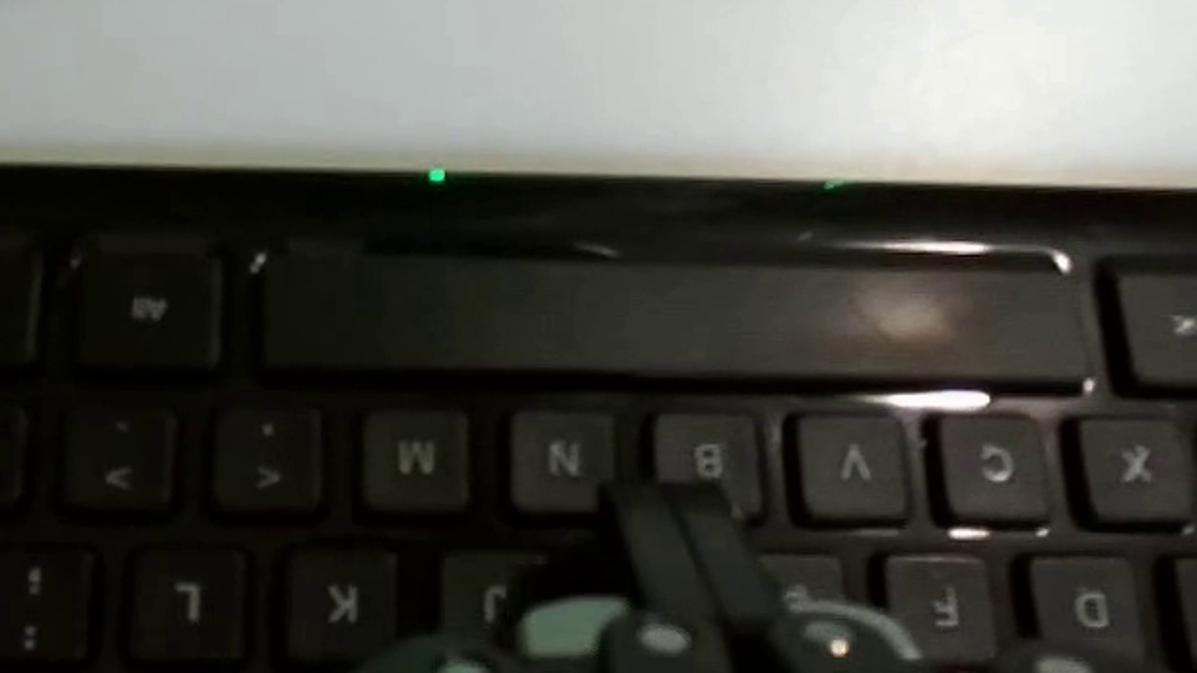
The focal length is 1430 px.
[request] Can you estimate how long the space bar is? Use a full sentence.
[reply] Tip to tip, the space bar measures about 11.0 cm.
